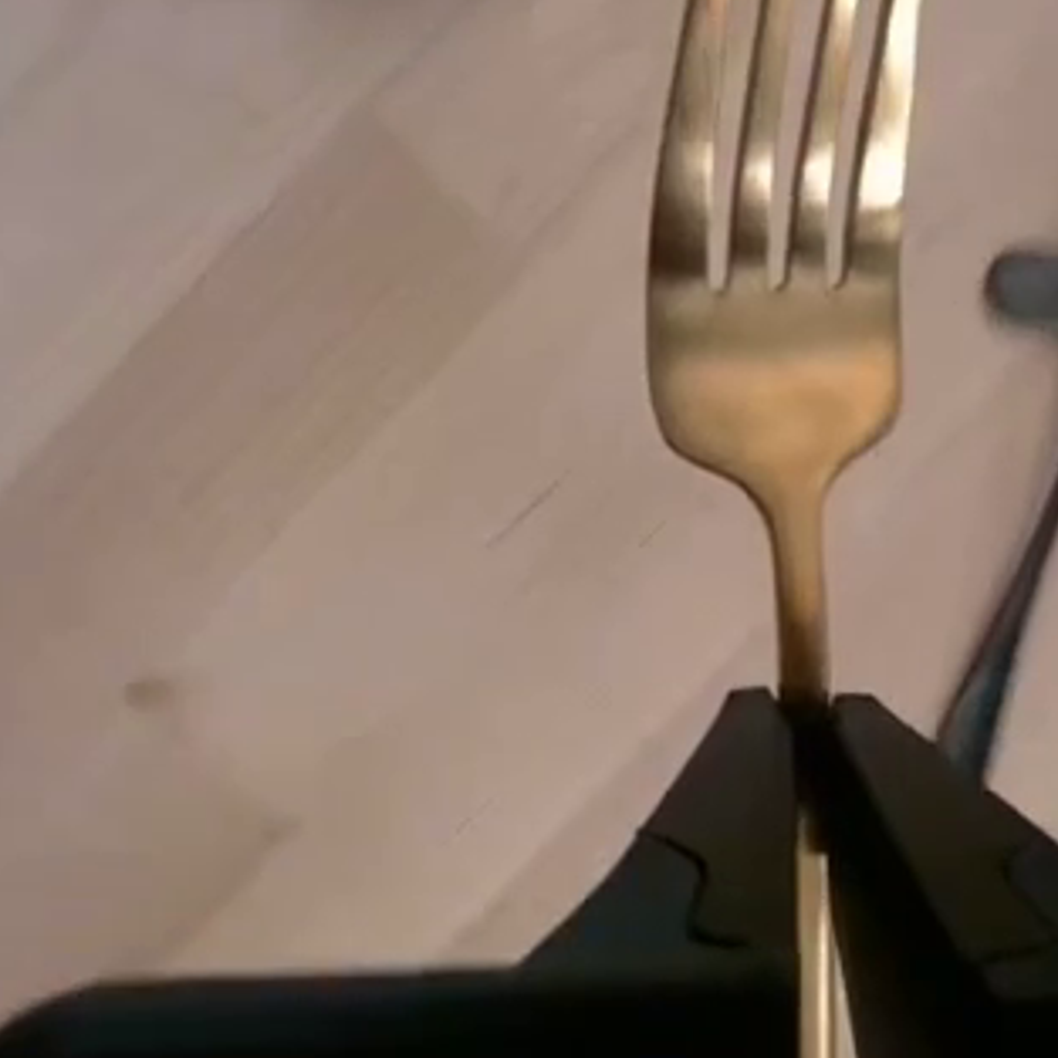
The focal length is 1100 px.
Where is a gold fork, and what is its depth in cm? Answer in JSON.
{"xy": [772, 312], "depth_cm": 10.1}
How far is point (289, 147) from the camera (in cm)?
22.6
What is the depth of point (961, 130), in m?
0.247
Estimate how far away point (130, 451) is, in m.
0.232
